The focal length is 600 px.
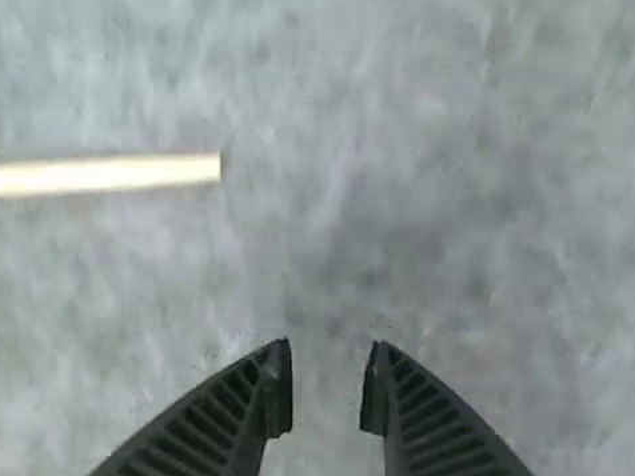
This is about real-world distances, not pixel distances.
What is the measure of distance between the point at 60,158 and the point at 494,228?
0.108 m

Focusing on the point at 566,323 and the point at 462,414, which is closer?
the point at 462,414

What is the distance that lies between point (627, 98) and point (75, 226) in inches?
5.53

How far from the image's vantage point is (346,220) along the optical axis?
5.87 inches

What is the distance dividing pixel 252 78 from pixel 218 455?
0.305 feet

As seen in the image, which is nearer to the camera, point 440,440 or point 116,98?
point 440,440

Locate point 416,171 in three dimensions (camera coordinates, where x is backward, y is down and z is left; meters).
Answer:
(-0.149, -0.017, -0.025)

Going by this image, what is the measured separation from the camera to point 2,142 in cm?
15.1

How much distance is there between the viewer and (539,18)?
0.150 metres

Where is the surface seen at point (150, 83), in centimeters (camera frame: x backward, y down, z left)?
(-15.2, -3.8, 4.1)

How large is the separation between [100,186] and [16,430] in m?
0.063

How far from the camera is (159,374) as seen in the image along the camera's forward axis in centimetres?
14.8

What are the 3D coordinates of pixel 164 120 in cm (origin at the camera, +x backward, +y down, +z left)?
(-15.1, -2.9, 3.8)

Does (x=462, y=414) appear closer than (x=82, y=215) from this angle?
Yes

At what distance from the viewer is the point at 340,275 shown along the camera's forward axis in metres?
0.149

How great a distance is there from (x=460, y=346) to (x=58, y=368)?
0.326ft

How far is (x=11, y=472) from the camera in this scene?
14.8cm

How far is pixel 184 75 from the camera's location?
0.498 ft

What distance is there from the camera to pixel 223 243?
0.492 feet

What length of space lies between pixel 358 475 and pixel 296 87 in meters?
0.097

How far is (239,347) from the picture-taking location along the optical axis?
14.8 cm
